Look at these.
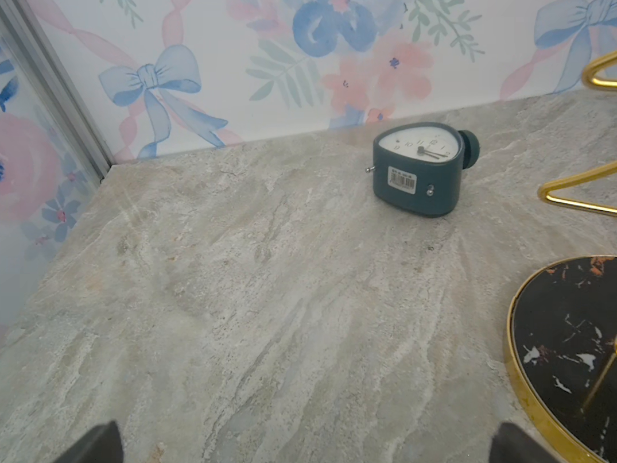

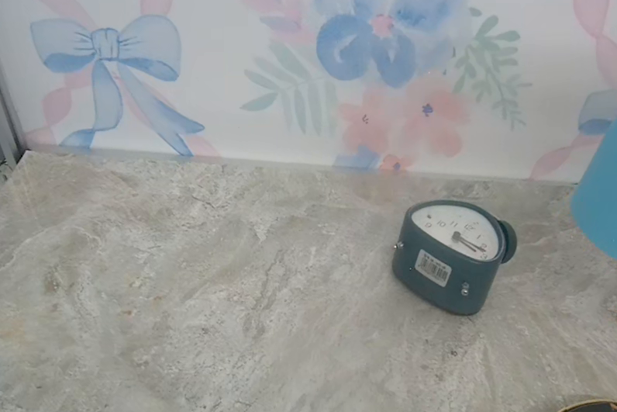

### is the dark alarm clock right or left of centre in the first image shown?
right

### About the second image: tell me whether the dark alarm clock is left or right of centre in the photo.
right

